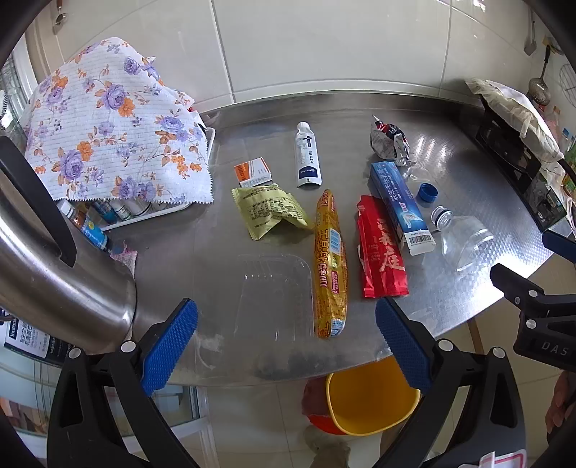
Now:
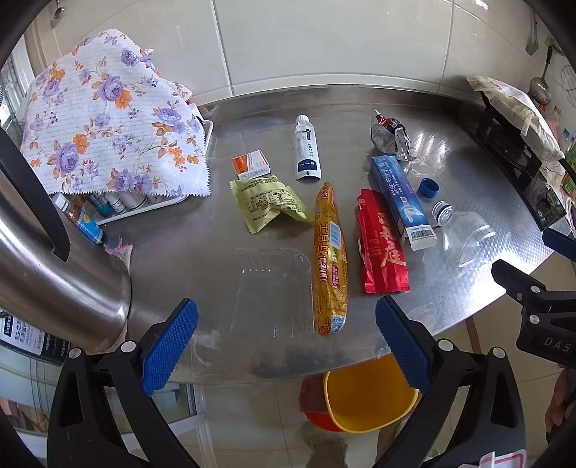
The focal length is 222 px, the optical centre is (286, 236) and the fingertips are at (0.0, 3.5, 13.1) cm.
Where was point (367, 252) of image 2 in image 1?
[366, 257]
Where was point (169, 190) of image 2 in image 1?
[172, 198]
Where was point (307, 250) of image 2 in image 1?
[308, 256]
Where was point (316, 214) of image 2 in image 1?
[317, 220]
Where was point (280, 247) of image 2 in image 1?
[282, 253]
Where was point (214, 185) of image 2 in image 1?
[217, 192]
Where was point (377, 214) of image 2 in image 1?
[376, 220]
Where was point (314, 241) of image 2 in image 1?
[314, 247]
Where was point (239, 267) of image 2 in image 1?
[241, 272]
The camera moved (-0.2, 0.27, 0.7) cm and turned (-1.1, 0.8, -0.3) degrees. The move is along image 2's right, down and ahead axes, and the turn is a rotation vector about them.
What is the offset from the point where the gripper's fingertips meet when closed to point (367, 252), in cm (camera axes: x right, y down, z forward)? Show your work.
Same point in image 1: (366, 257)
Lens distortion: small
Without the rotation = (366, 257) rotated by (1.1, -0.8, 0.3) degrees = (362, 253)
Parallax in x = 362 - 367 = -5 px, too small to triangulate
Estimated depth ≈ 23.4 cm
Right of the camera ≈ 8.9 cm
Down from the camera ≈ 1.7 cm
From the fingertips = (right, down, depth) - fingertips = (8.9, 1.7, 23.4) - (0.0, 3.5, 13.1) = (8.9, -1.8, 10.3) cm
Between the fingers? no
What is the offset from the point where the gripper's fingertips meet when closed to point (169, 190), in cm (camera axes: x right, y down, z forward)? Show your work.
Same point in image 1: (172, 198)
Lens distortion: too large to triangulate
Estimated depth ≈ 28.4 cm
Right of the camera ≈ -17.1 cm
Down from the camera ≈ -6.6 cm
From the fingertips = (right, down, depth) - fingertips = (-17.1, -6.6, 28.4) - (0.0, 3.5, 13.1) = (-17.1, -10.1, 15.3) cm
Between the fingers? no
